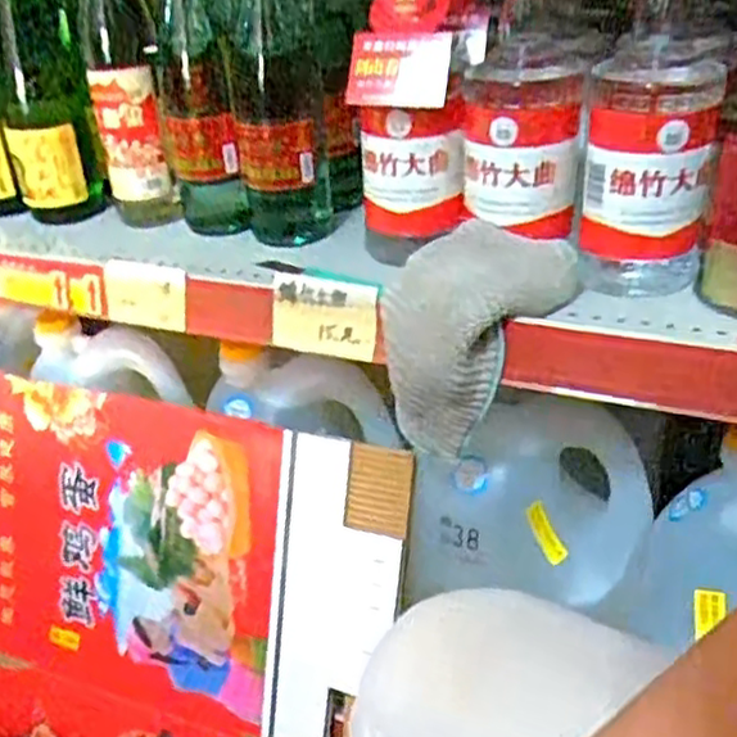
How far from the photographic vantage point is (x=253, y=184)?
67.6 cm

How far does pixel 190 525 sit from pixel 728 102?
51.6cm

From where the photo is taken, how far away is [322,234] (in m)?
0.71

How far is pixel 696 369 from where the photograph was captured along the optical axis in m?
0.50

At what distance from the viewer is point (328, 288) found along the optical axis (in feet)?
1.90

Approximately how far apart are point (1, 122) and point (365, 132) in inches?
13.92

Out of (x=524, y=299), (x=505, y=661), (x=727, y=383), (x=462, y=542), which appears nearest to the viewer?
(x=505, y=661)

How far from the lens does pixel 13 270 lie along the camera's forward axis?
67.5 cm

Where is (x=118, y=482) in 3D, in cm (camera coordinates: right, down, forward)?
(-22.6, 10.3, 74.8)

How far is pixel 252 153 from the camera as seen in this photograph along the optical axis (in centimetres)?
66.2

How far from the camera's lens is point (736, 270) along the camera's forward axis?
1.767 ft

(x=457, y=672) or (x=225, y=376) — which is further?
(x=225, y=376)

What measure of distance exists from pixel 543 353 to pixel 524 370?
1.7cm

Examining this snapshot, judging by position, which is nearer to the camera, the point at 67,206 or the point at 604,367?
the point at 604,367

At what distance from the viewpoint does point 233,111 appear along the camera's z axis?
25.46 inches

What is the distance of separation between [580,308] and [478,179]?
11.2 centimetres

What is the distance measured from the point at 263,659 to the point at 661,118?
1.721 ft

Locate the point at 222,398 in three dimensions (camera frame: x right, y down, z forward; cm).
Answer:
(-12.9, 2.7, 74.0)

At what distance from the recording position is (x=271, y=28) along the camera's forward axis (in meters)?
0.65

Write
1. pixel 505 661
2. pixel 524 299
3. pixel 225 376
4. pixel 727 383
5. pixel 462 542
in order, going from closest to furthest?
pixel 505 661 < pixel 727 383 < pixel 524 299 < pixel 462 542 < pixel 225 376

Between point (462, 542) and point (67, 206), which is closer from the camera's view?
point (462, 542)

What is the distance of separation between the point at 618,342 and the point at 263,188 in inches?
12.38

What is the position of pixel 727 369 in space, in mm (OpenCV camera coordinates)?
(202, 1, 495)
